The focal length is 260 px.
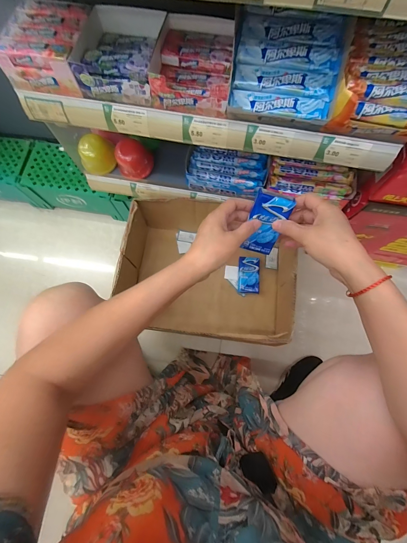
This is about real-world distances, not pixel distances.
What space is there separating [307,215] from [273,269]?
0.299m

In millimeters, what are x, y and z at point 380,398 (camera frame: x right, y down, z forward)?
(195, 139, 281)

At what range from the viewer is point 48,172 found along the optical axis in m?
0.730

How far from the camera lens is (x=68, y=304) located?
0.333 meters

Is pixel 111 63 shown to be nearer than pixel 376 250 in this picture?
Yes

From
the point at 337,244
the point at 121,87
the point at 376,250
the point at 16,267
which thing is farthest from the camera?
the point at 16,267

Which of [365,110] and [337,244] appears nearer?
[337,244]

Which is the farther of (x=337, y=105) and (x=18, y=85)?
(x=18, y=85)

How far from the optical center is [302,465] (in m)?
0.326

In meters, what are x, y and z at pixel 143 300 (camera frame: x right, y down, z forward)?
(-0.068, 0.033, 0.292)

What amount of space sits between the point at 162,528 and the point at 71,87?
53.4cm

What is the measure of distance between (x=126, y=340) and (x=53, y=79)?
39.0cm

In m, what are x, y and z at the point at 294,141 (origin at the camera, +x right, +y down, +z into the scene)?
(0.136, -0.194, 0.382)

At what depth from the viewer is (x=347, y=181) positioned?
509 mm

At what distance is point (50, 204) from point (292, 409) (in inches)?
33.12

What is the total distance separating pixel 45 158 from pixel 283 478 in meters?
0.919

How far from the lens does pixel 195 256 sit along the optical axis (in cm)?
31.5

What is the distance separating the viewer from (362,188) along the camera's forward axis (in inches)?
19.07

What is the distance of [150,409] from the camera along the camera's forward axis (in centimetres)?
40.3

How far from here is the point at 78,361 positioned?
0.258 metres

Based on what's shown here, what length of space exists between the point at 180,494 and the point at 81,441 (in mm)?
166

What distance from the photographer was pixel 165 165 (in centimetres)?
60.0

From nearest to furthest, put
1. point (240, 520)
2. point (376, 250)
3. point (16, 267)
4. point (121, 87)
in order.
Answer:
point (240, 520) < point (121, 87) < point (376, 250) < point (16, 267)
